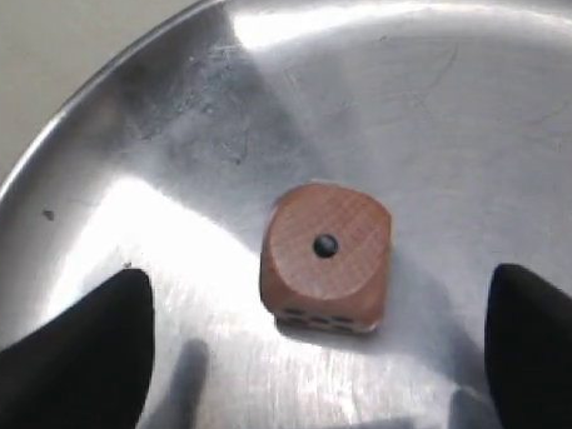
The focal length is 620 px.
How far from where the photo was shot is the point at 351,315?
0.437 ft

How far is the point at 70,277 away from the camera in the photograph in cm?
15.7

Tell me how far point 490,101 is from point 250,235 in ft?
0.256

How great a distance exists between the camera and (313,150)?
0.570ft

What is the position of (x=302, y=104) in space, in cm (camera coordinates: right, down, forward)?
(0.5, -3.2, 17.8)

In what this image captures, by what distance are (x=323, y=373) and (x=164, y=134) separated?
0.077 meters

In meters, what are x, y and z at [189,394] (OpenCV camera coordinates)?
(-0.023, 0.042, 0.151)

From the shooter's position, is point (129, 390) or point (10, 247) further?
point (10, 247)

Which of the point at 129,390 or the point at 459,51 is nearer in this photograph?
the point at 129,390

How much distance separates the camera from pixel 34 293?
0.153m

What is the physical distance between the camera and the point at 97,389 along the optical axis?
0.096 m

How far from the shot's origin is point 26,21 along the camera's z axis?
0.201m

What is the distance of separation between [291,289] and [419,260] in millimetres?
45

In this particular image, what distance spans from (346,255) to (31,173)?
82 mm

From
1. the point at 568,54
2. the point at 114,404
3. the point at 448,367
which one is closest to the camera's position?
the point at 114,404

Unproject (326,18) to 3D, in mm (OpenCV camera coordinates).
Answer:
(12, -59, 183)

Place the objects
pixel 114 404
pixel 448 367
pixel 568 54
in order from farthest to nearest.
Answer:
1. pixel 568 54
2. pixel 448 367
3. pixel 114 404

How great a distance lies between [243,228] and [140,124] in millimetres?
41

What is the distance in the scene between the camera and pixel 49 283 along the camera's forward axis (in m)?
0.155

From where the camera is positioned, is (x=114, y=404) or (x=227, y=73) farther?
(x=227, y=73)

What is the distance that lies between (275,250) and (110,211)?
53mm

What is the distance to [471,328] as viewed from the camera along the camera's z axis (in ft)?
0.508

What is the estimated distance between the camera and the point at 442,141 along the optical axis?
173 mm
